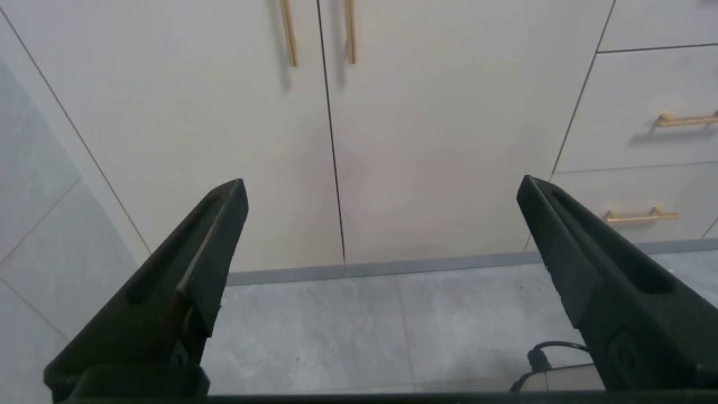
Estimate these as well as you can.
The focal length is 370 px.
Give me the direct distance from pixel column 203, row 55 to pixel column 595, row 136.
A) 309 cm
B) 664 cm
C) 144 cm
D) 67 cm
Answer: D)
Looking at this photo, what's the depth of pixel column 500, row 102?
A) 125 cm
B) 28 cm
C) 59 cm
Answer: C)
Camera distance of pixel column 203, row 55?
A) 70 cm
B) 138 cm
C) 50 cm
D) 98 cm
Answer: C)
